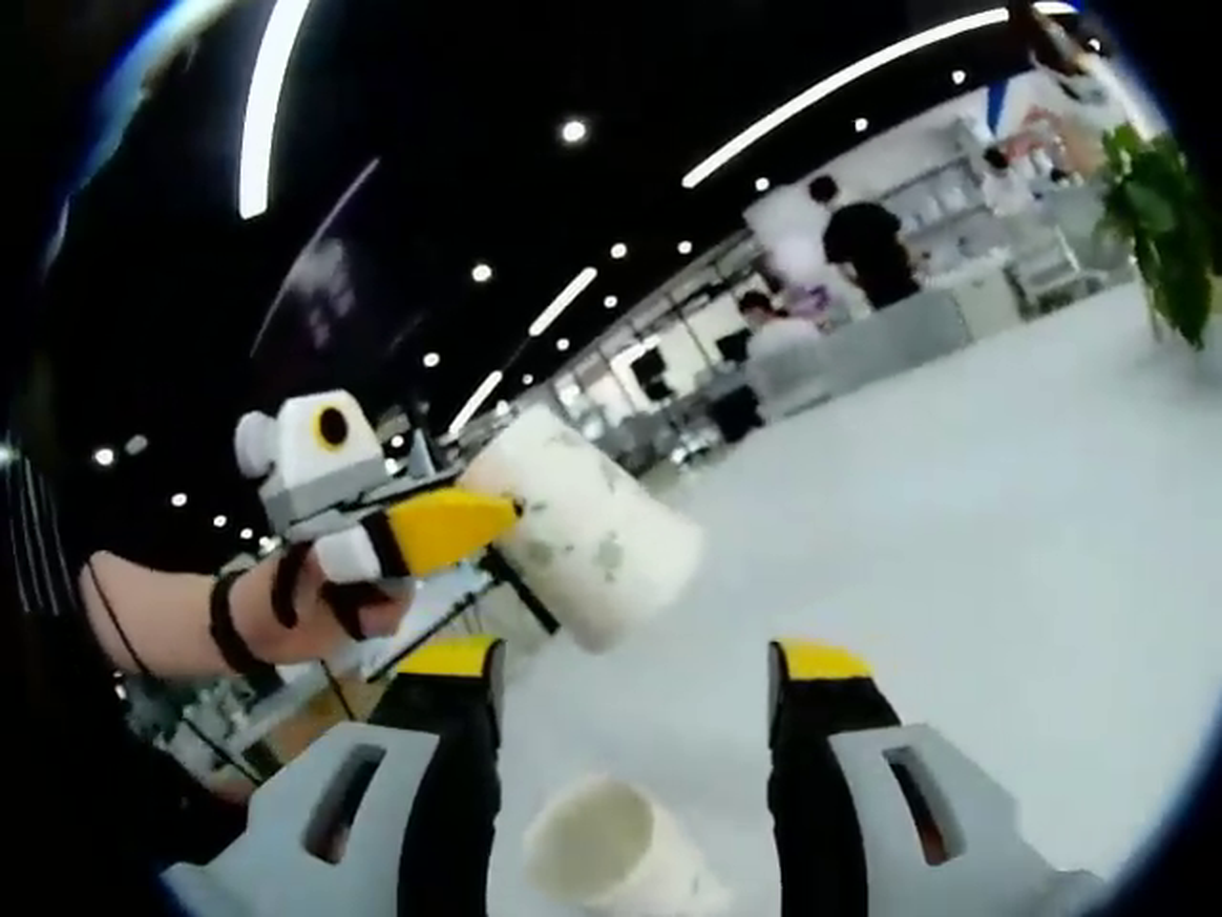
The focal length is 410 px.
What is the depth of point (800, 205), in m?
3.888
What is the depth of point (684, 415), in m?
5.809
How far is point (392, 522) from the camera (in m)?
0.130
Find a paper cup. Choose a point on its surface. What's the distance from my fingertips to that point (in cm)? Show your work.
Where the fingertips would meet: at (665, 631), depth ≈ 12.8 cm
Paper cup: at (604, 554), depth ≈ 13.9 cm
Forward = object depth - fingertip depth = 13.9 - 12.8 = 1.1 cm
Right of the fingertips ≈ -2.1 cm
Down from the fingertips ≈ -2.4 cm
Distance = √(forward² + right² + down²) = √(1.1² + (-2.1)² + (-2.4)²) = 3.4 cm
